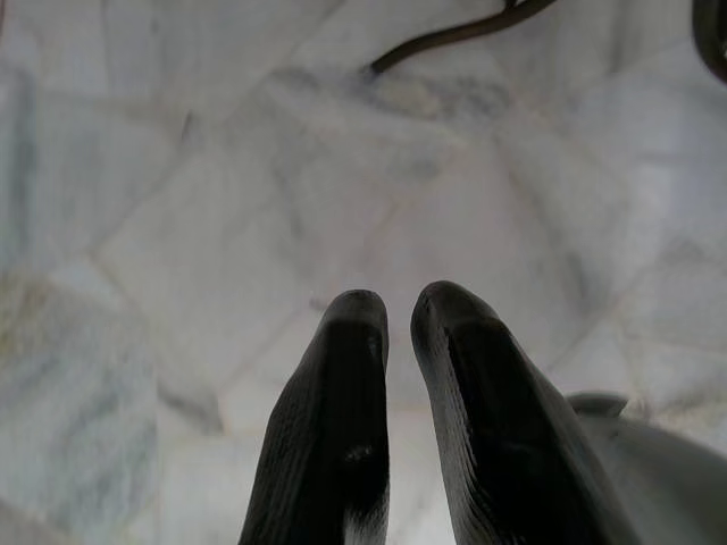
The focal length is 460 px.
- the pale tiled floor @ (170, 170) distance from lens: 792 mm
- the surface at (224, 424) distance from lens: 674 mm
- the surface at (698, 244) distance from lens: 658 mm
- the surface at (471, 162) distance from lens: 699 mm
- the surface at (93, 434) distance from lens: 705 mm
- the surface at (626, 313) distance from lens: 639 mm
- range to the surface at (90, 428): 708 mm
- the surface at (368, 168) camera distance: 724 mm
